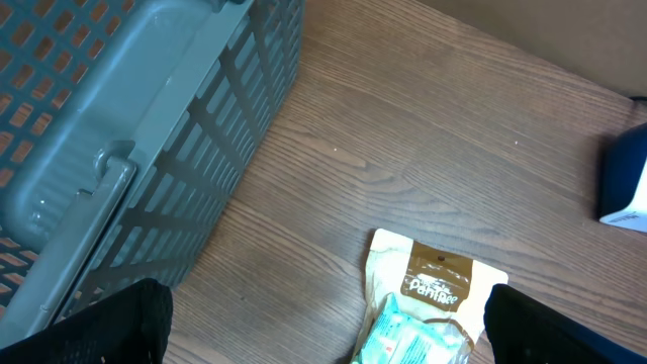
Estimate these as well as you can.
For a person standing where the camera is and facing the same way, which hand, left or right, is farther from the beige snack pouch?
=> left
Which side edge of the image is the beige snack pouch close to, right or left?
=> right
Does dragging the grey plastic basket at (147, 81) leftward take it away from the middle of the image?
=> yes
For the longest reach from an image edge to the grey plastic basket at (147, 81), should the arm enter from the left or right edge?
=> right
